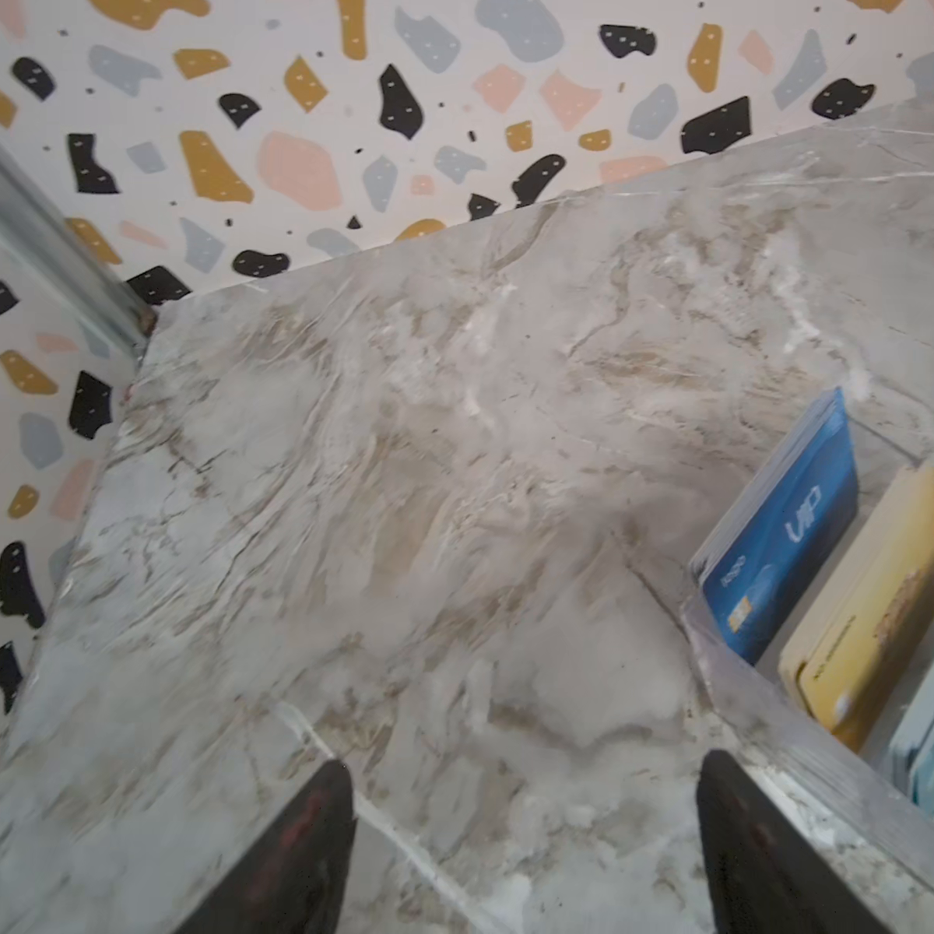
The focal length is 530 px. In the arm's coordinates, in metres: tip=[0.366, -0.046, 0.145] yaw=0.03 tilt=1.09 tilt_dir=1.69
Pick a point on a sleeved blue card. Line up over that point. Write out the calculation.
Sleeved blue card: at (769, 546)
Spot straight below the gripper: (579, 844)
Offset right in the picture ≈ 0.076 m
Offset up in the picture ≈ 0.075 m
Picture right, in the arm's axes = (cos(yaw), sin(yaw)) = (cos(0.03), sin(0.03)) = (1.000, 0.030)
Picture up, in the arm's axes = (-sin(yaw), cos(yaw)) = (-0.030, 1.000)
Move = offset right × picture right + offset up × picture up = 0.076 × (1.000, 0.030) + 0.075 × (-0.030, 1.000) = (0.074, 0.077) m
Target = tip + move = (0.366, -0.046) + (0.074, 0.077) = (0.440, 0.031) m
Length of the move = √(0.074² + 0.077²) = 0.107 m
Already lined up (within 0.02 m)? 0.107 ≥ 0.02, so no
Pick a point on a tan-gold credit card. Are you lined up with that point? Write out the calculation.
Tan-gold credit card: at (847, 653)
Spot straight below the gripper: (579, 844)
Offset right in the picture ≈ 0.094 m
Offset up in the picture ≈ 0.043 m
Picture right, in the arm's axes = (cos(yaw), sin(yaw)) = (cos(0.03), sin(0.03)) = (1.000, 0.030)
Picture up, in the arm's axes = (-sin(yaw), cos(yaw)) = (-0.030, 1.000)
Move = offset right × picture right + offset up × picture up = 0.094 × (1.000, 0.030) + 0.043 × (-0.030, 1.000) = (0.093, 0.046) m
Target = tip + move = (0.366, -0.046) + (0.093, 0.046) = (0.459, 0.000) m
Length of the move = √(0.093² + 0.046²) = 0.104 m
Lined up (within 0.02 m)? 0.104 ≥ 0.02, so no
